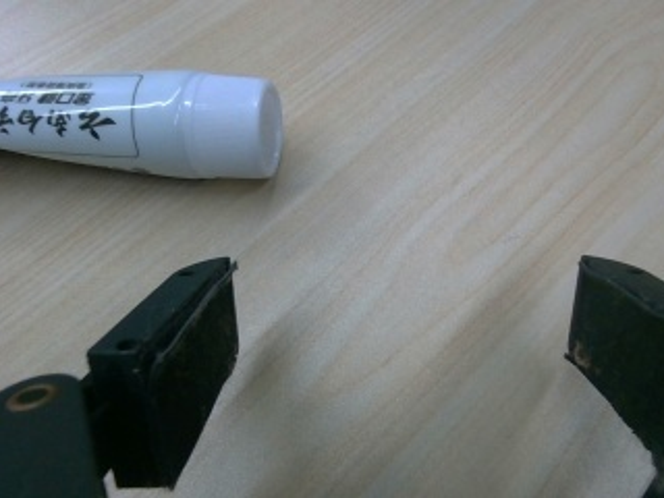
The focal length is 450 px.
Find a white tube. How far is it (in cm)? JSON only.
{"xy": [169, 123], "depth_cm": 11.3}
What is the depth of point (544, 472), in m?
0.10
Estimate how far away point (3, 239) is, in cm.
12.8
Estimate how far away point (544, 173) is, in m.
0.13
